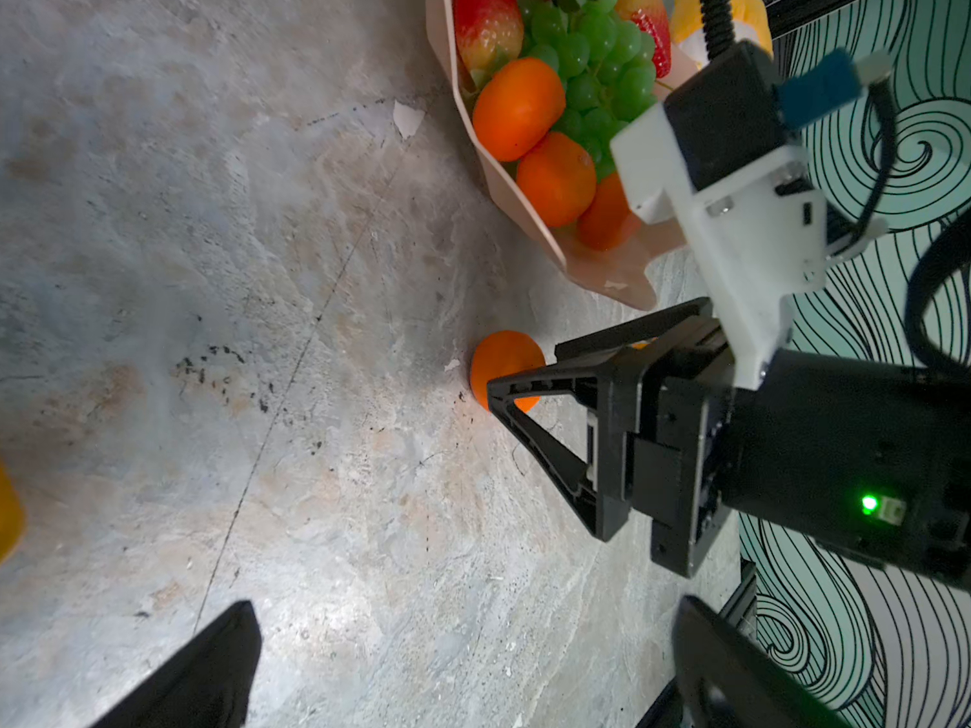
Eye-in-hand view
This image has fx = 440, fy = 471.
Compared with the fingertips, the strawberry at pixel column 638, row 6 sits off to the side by 10.4 centimetres to the right.
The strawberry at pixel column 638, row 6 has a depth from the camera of 25.3 centimetres.
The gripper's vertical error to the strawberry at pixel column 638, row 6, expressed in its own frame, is 15.2 centimetres up.
